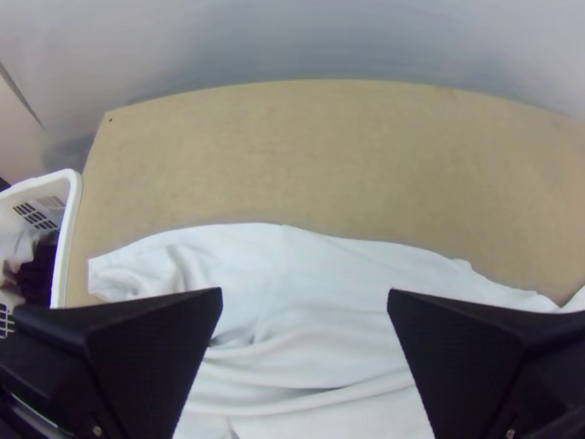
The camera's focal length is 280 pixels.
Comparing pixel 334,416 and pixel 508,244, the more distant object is pixel 508,244.
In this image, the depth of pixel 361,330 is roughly 21 centimetres.
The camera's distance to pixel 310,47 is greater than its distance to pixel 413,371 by 37 centimetres.
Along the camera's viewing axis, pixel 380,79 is 52 centimetres out.
